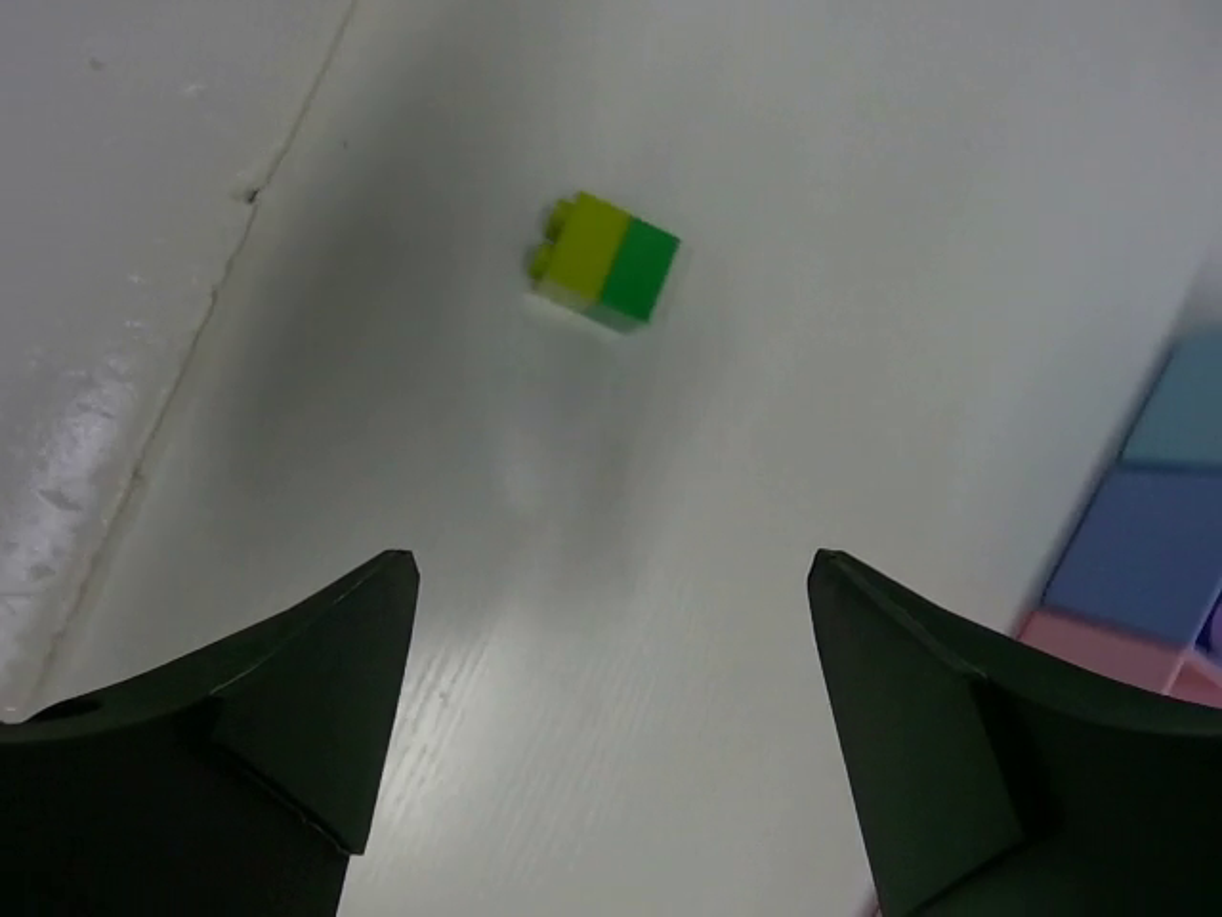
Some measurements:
**How wide must the gripper open to fit around the green brick near (x=634, y=285)? [centimetres]**
The breadth of the green brick near (x=634, y=285) is about 1.8cm.

**In the real world, how long is the green brick near (x=634, y=285)? [centimetres]**
Based on the photo, the length of the green brick near (x=634, y=285) is estimated at 3.4cm.

